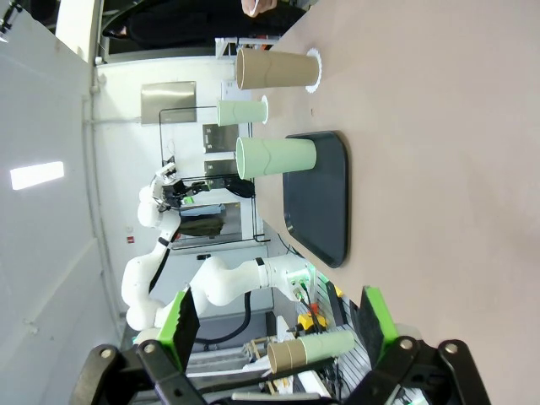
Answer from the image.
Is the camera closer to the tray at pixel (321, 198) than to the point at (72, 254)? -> Yes.
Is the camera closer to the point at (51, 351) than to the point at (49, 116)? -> Yes.
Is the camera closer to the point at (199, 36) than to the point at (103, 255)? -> Yes.
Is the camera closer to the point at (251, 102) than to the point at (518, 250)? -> No.
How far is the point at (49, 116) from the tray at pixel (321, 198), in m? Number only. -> 3.15
